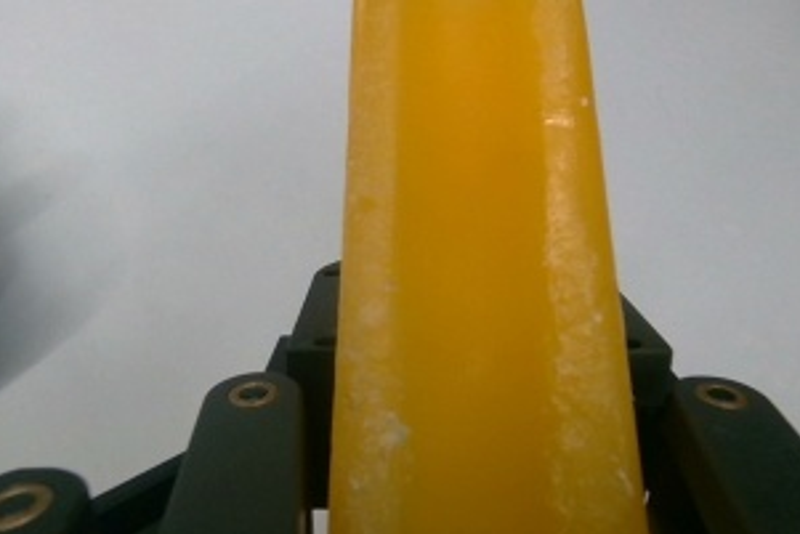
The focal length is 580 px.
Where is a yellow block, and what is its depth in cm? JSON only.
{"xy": [490, 532], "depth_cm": 6.6}
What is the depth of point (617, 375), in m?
0.074
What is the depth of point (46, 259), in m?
0.219
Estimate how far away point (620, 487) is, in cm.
6.9
